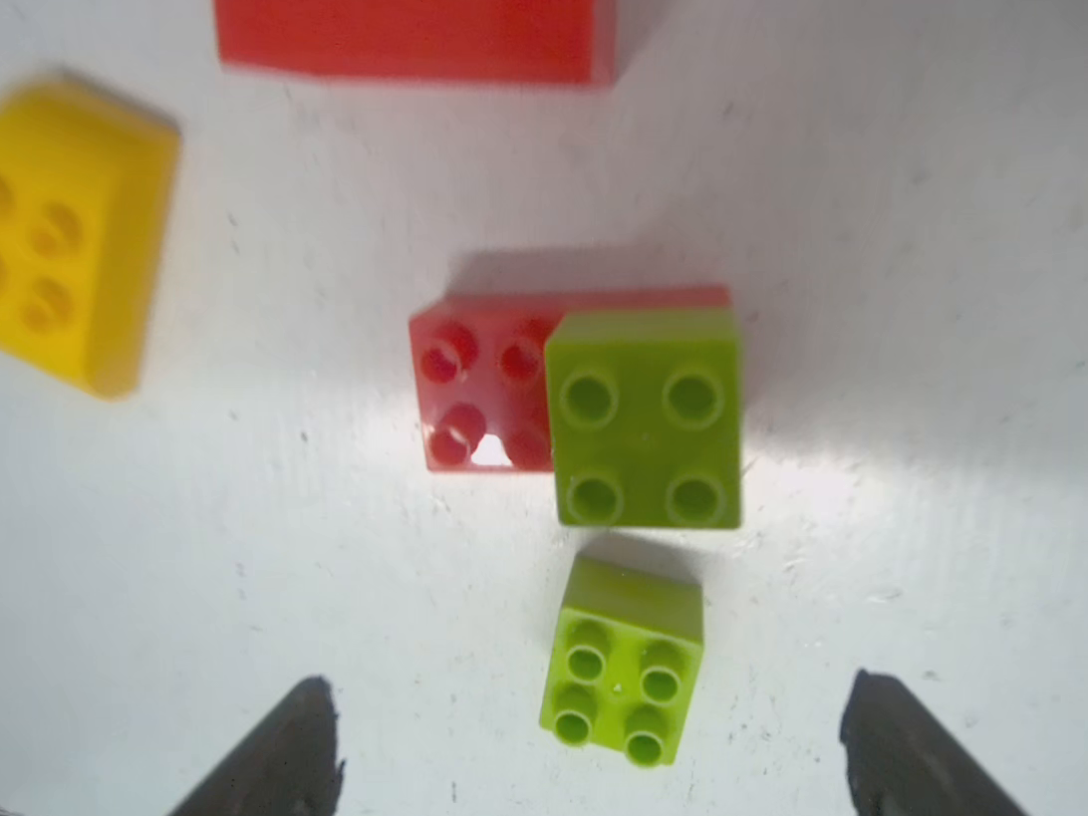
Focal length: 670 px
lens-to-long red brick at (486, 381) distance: 5.1 inches
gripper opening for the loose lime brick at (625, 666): 1.2 inches
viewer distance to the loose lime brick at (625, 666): 5.7 inches
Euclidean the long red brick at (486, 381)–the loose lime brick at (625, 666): 2.6 inches
